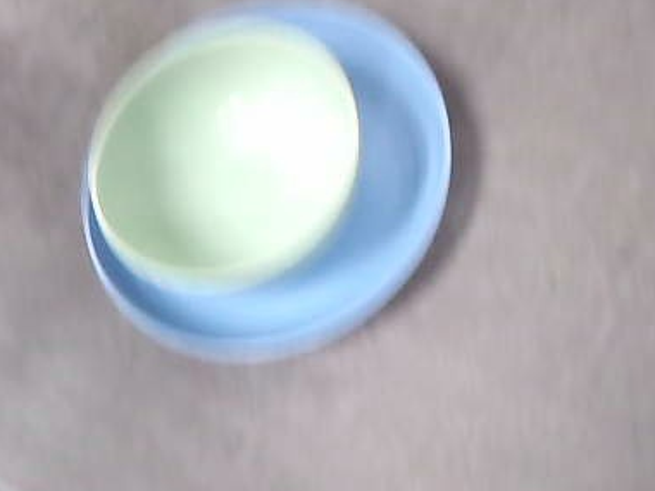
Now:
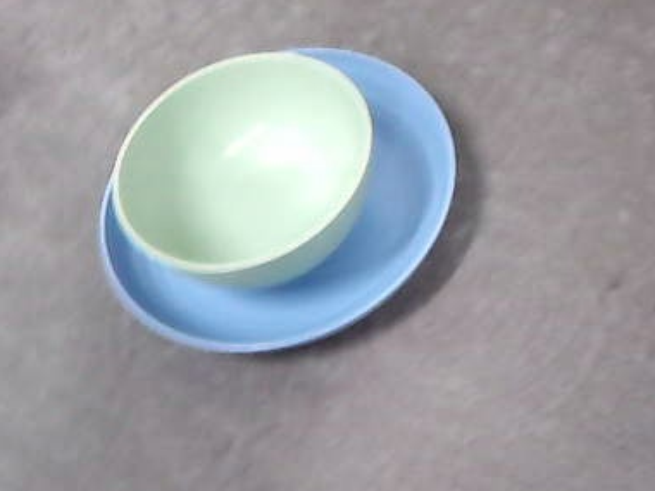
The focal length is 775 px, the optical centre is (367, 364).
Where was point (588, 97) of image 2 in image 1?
[593, 38]
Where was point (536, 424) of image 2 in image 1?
[548, 411]
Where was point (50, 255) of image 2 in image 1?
[39, 244]
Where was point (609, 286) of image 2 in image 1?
[620, 258]
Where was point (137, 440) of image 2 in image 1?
[149, 439]
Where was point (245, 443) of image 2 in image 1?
[257, 439]
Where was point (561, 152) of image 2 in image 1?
[565, 106]
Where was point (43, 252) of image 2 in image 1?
[31, 240]
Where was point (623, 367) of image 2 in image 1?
[634, 347]
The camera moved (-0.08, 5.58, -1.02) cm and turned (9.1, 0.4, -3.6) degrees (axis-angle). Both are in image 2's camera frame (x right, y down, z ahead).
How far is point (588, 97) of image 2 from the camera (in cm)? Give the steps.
Match in image 1: (593, 38)
Lens distortion: small
With the camera's turn undone = (593, 38) rotated by (-9.1, -0.4, 3.6) degrees = (591, 189)
Parallax in y = 189 - 97 = 92 px
Pixels from centre = 189 - 364 = -175 px
Depth = (focal length * move down - pixels from centre * move ahead) / parallax = (775 * 5.58 - (-175) * (-1.02)) / 92 = (4324.5 - 178.5) / 92 = 4146 / 92 = 45.1 cm
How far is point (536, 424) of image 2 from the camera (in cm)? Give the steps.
Match in image 1: (548, 411)
Lens distortion: small
With the camera's turn undone = (548, 411) rotated by (-9.1, -0.4, 3.6) degrees = (539, 548)
Parallax in y = 548 - 424 = 124 px
Pixels from centre = 548 - 364 = 184 px
Depth = (focal length * move down - pixels from centre * move ahead) / parallax = (775 * 5.58 - 184 * (-1.02)) / 124 = (4324.5 - (-187.68)) / 124 = 4512.18 / 124 = 36.4 cm
